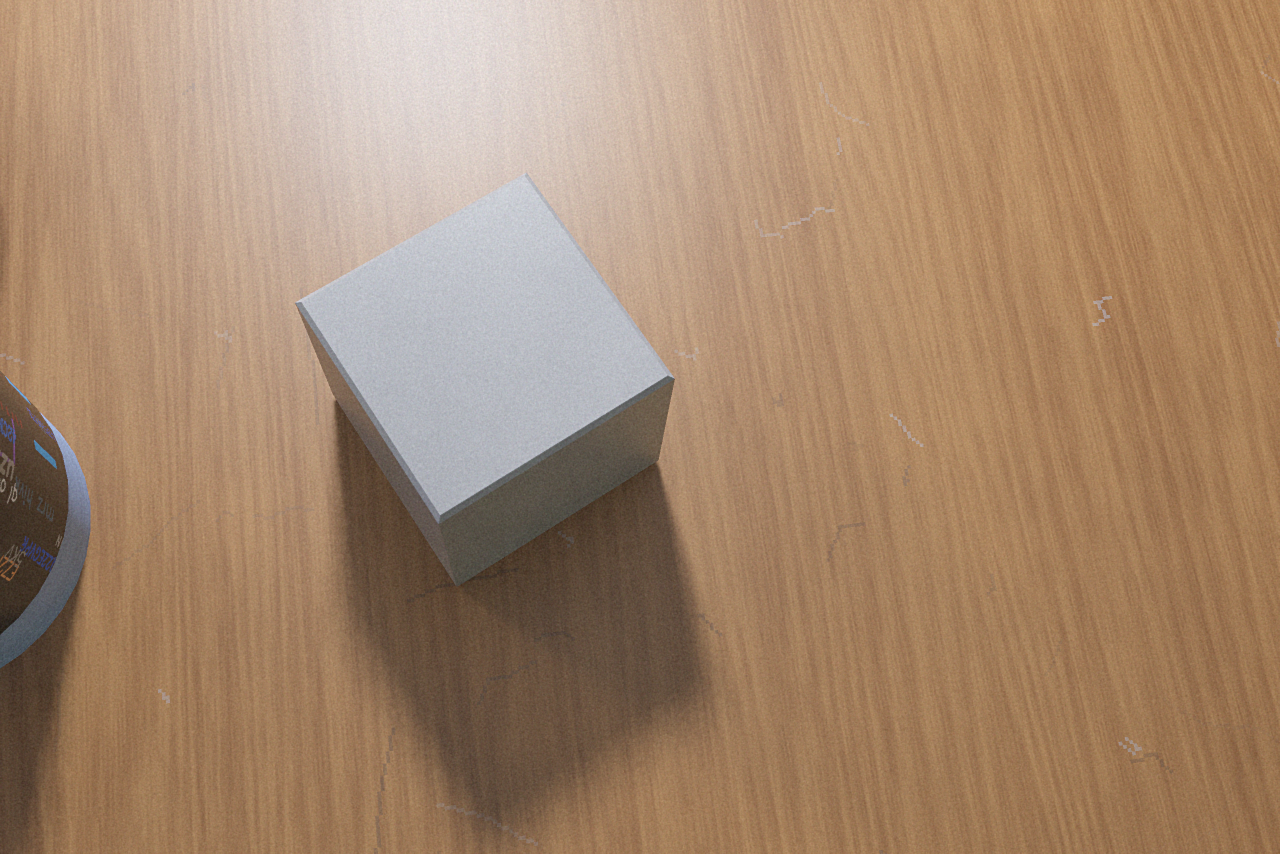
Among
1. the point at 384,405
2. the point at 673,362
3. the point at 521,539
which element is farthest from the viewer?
the point at 673,362

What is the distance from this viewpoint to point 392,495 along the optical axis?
0.313 meters

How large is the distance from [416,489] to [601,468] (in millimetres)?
46

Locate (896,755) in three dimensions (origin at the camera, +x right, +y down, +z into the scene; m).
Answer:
(0.052, 0.066, 0.301)

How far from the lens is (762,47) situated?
0.354m

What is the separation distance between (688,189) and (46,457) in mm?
149

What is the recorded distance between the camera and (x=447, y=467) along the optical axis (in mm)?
263

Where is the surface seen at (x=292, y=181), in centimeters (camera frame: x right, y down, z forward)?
(-7.9, -5.6, 33.6)

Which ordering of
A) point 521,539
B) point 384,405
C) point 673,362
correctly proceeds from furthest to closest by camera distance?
point 673,362, point 521,539, point 384,405

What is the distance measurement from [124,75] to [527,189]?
121 mm

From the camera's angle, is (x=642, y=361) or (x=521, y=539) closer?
(x=642, y=361)

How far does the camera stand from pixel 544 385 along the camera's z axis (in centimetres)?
26.9

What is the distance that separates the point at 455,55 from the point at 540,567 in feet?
0.411

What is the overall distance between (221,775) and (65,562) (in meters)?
0.052

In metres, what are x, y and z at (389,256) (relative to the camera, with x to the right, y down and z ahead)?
(-0.047, -0.032, 0.276)

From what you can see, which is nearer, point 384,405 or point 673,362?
point 384,405

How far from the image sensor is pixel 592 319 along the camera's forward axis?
0.274 metres

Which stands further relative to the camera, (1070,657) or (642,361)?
(1070,657)

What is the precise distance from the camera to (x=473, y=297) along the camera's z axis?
274mm

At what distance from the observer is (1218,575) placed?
1.039 ft

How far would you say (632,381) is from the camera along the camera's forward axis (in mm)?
271

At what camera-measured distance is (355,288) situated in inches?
10.78

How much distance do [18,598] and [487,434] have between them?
3.81 inches
